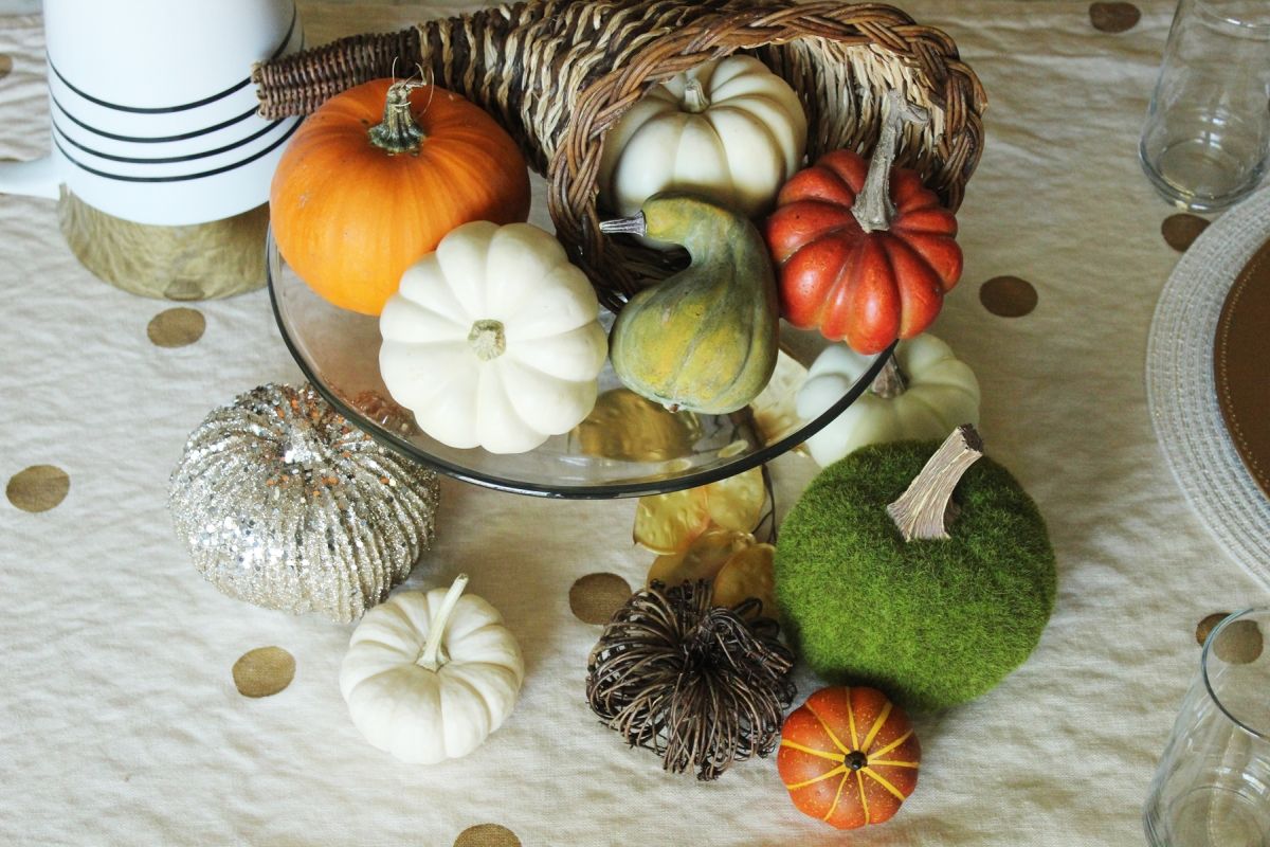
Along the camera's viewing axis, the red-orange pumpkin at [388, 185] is 91 cm out.
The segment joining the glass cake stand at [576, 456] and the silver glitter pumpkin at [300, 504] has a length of 14 cm.
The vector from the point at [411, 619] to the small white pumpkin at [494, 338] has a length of 16 cm.
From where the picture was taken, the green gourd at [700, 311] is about 87 cm away.
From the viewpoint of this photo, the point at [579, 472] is 93 cm away.
